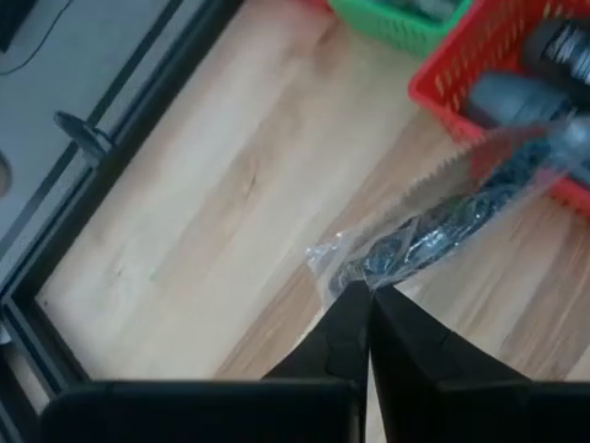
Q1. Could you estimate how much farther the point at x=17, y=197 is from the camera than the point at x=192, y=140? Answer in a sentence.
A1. The point at x=17, y=197 is farther from the camera than the point at x=192, y=140 by 64.4 inches.

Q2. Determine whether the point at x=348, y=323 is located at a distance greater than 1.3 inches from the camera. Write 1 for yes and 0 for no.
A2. 1

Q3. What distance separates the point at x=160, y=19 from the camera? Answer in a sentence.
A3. The depth at the point at x=160, y=19 is 74.1 inches.

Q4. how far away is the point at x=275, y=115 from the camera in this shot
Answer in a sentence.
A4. In this image, the depth of the point at x=275, y=115 is roughly 12.4 inches.

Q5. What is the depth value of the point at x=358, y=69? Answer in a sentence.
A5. The point at x=358, y=69 sits 11.5 inches from the camera.

